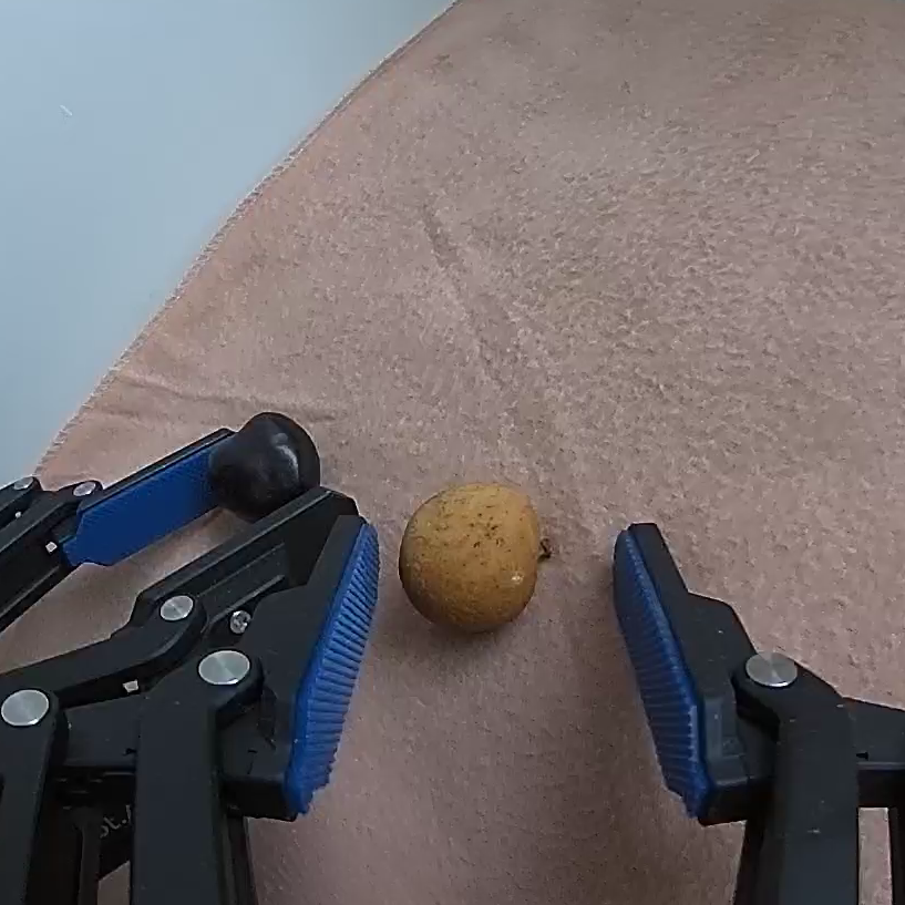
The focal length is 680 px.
Q: nearer the camera? the dark fruit at x=265, y=463 or the speckled yellow-brown fruit at x=469, y=554
Tell me briefly.
A: The speckled yellow-brown fruit is the nearer one.
Q: open gripper how much for the speckled yellow-brown fruit at x=469, y=554? Tell me briefly.
A: Something like 0.025 meters.
